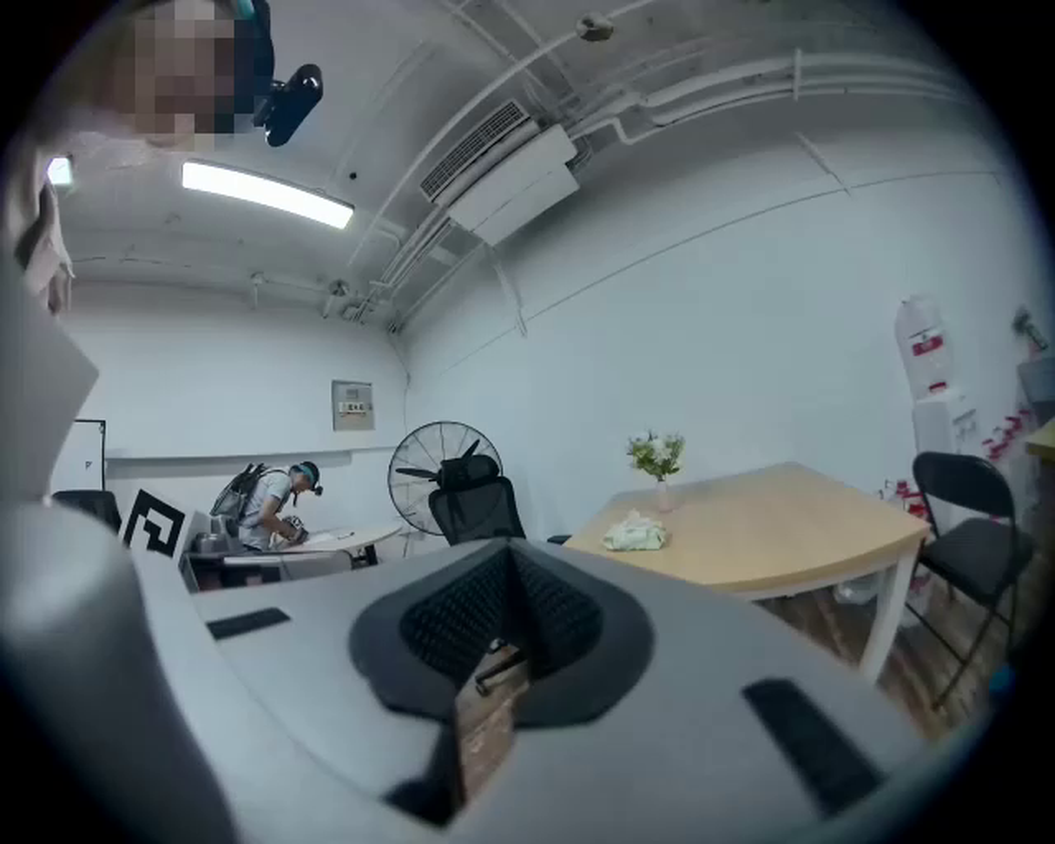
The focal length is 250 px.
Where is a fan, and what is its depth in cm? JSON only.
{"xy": [434, 455], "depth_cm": 159.4}
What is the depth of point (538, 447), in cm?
181.4
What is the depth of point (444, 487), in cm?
118.2
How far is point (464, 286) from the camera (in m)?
2.338
